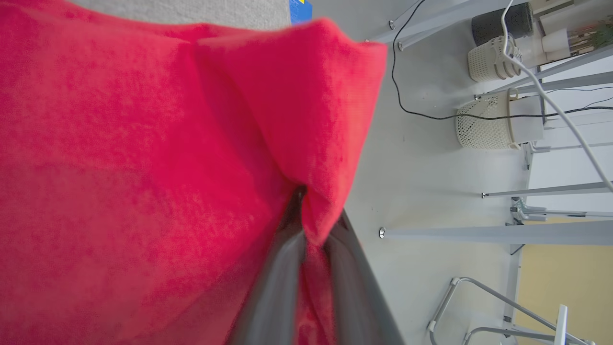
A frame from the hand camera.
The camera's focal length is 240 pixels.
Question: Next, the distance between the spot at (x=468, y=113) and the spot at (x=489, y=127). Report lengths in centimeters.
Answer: 13.1 centimeters

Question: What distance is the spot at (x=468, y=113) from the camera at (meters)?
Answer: 1.323 meters

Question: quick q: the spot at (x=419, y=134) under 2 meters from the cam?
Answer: yep

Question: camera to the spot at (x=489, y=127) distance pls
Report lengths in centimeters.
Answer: 127.8 centimeters

